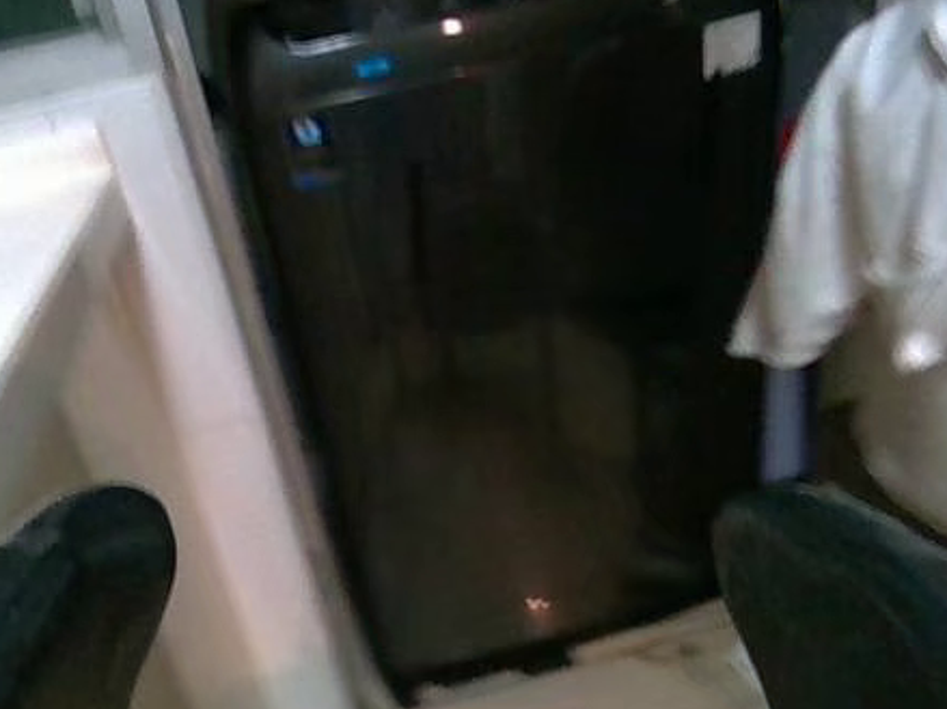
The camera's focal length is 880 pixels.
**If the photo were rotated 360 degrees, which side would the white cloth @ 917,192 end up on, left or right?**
Right.

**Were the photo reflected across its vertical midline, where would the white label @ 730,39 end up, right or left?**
Left.

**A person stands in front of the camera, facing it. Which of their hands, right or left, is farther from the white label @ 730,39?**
Right.

